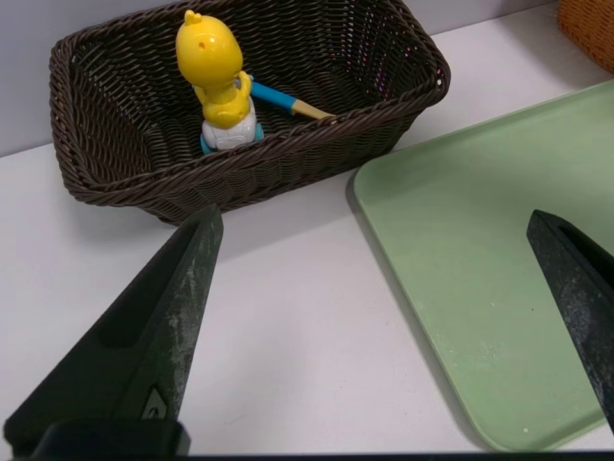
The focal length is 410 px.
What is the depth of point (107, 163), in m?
0.328
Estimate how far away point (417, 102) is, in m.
0.310
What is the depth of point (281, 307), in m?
0.332
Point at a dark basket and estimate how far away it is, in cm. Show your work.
Pixel: (295, 153)
Endpoints: (53, 146), (434, 43)
Apparent size = √((434 − 53)² + (146 − 43)²) = 395 px
True size ≈ 30.1 cm
Depth = focal length × true size / apparent size = 410 × 30.1 / 395 = 31.2 cm
